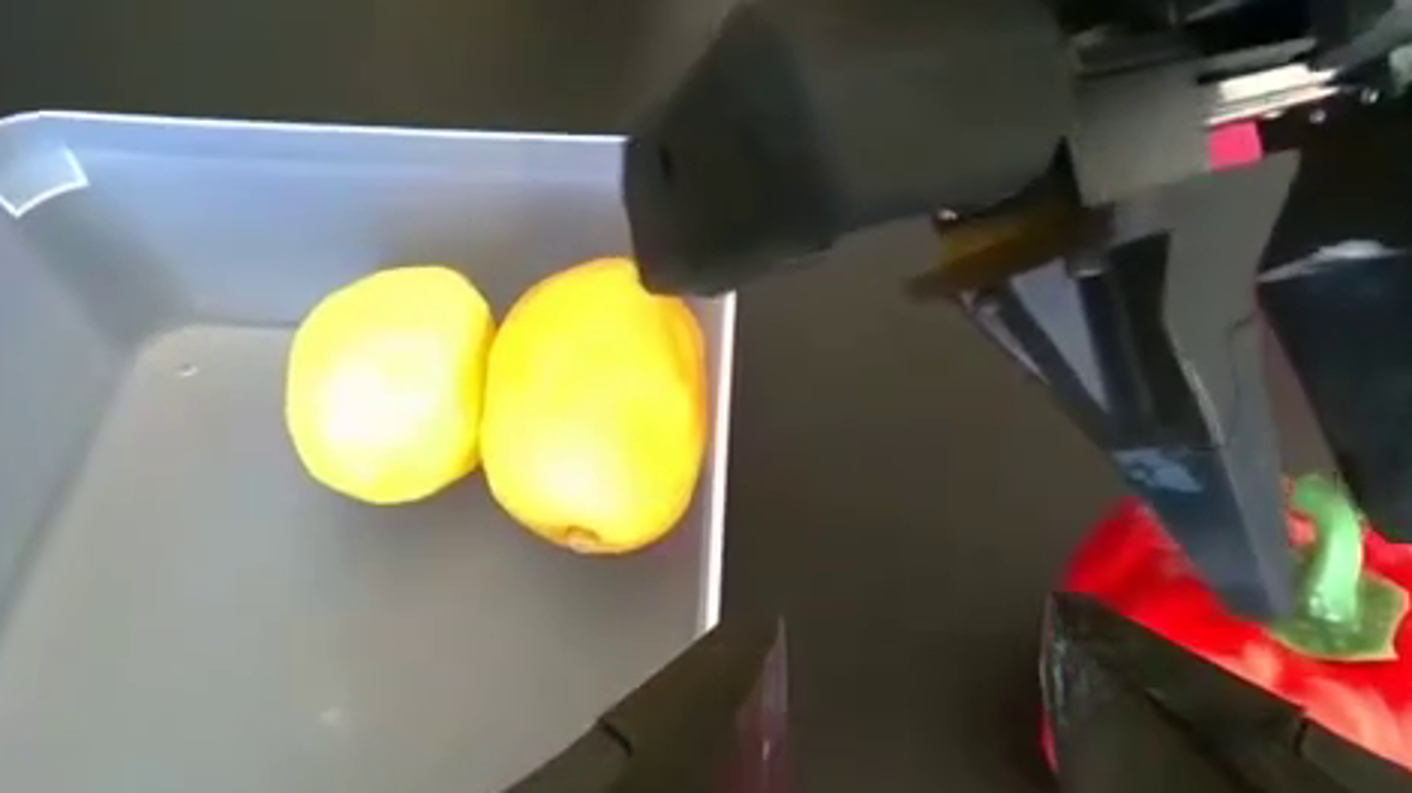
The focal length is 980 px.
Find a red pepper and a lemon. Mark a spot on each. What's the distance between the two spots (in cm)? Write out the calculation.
Red pepper: at (1371, 659), depth ≈ 16.7 cm
Lemon: at (392, 337), depth ≈ 23.0 cm
Difference in the image plane ≈ 20.5 cm
Depth difference = 23.0 - 16.7 = 6.3 cm
Straight-line distance = √(difference in the image plane² + depth difference²) = √(20.5² + 6.3²) = 21.4 cm
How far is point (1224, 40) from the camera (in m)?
0.142
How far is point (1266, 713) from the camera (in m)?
0.075
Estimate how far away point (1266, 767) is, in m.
0.067
